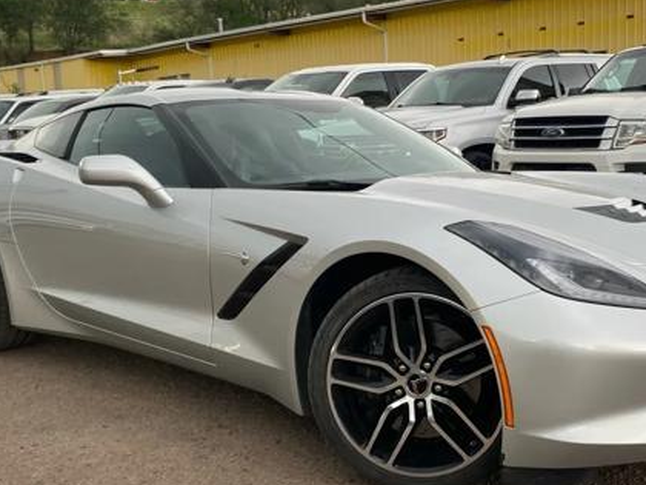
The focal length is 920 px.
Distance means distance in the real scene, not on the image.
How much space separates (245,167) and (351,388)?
1131mm

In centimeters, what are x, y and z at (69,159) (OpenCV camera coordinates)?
(-122, -40, 457)

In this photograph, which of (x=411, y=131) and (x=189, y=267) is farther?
(x=411, y=131)

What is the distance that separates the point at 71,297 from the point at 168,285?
801mm

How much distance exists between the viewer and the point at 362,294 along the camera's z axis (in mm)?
3008

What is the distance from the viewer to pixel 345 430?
10.0 ft

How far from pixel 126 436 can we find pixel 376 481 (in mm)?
1181

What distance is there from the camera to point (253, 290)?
3352mm

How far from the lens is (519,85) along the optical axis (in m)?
10.6

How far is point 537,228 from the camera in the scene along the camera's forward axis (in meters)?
2.93

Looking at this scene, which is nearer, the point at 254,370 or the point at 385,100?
the point at 254,370

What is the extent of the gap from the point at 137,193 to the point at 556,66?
8.29 metres

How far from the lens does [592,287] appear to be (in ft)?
8.72

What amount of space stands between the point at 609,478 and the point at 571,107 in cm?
607

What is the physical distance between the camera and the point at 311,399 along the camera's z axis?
10.3ft

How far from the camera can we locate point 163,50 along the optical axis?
37830 mm

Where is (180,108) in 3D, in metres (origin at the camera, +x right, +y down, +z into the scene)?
(-0.62, -0.58, 4.09)

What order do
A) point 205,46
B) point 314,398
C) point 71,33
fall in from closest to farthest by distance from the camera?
point 314,398 < point 205,46 < point 71,33

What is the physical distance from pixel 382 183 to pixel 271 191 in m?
0.42

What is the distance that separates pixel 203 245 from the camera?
354cm

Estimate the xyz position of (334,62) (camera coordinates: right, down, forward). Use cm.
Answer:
(36, -544, 2819)

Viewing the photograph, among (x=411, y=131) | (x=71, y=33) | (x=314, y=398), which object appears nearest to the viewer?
(x=314, y=398)
